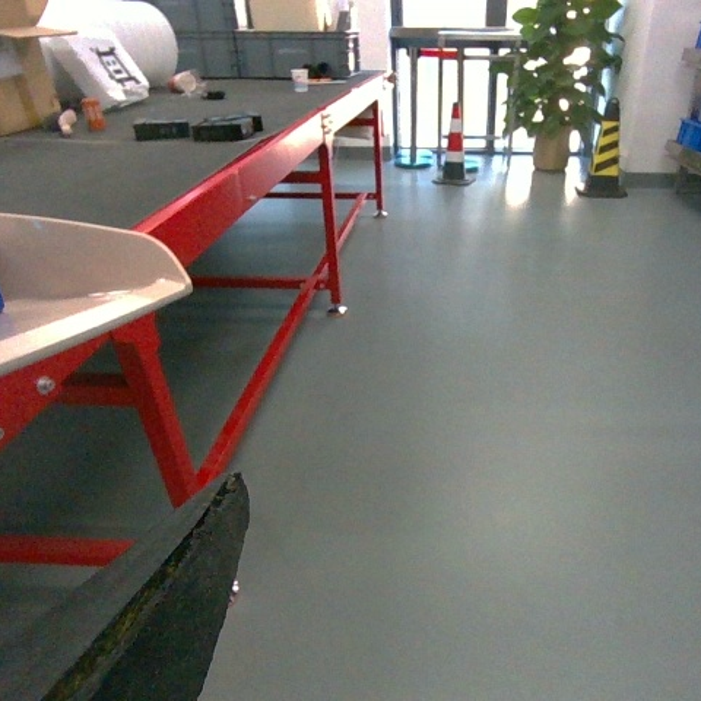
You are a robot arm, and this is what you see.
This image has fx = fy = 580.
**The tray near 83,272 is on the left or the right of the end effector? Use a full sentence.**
To center on the tray near 83,272, the arm must translate left.

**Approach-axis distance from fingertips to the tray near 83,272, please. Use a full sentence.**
The forward distance from the fingertips along the tool axis to the tray near 83,272 is 225mm.

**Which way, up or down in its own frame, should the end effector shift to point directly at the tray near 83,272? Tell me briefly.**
Move down.

